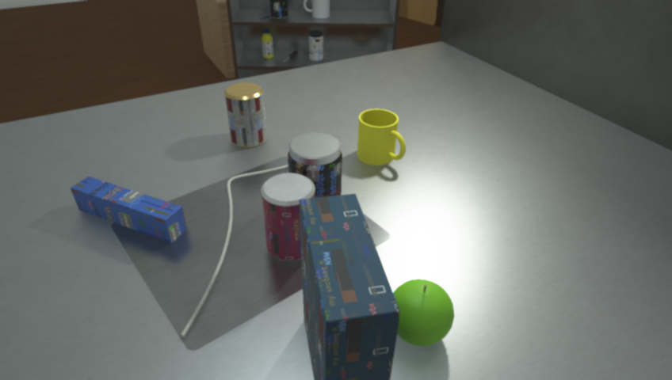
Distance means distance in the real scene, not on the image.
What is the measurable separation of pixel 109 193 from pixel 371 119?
480mm

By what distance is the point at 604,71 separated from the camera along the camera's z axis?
1.03 metres

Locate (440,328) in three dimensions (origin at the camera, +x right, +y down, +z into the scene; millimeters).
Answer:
(118, 158, 528)

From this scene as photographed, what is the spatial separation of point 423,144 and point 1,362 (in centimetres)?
75.9

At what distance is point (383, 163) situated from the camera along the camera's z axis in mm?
887

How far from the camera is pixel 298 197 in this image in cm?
61.9

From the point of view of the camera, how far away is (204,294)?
0.62 m

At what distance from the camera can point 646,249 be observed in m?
0.71

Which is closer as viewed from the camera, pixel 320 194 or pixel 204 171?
pixel 320 194

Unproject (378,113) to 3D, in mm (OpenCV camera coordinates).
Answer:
(82, -148, 900)

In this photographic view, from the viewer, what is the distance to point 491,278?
65.7cm

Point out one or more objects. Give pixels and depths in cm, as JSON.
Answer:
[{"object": "jar", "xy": [318, 161], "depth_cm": 69.4}, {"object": "mug", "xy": [379, 138], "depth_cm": 85.1}, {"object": "box", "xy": [130, 208], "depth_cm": 69.8}]

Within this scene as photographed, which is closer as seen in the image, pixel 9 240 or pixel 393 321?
pixel 393 321

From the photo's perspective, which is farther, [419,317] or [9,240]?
[9,240]

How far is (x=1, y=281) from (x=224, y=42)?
2.34 metres

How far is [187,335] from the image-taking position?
0.57 m

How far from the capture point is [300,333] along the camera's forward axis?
0.58 metres

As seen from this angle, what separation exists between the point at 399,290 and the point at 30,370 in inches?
17.08
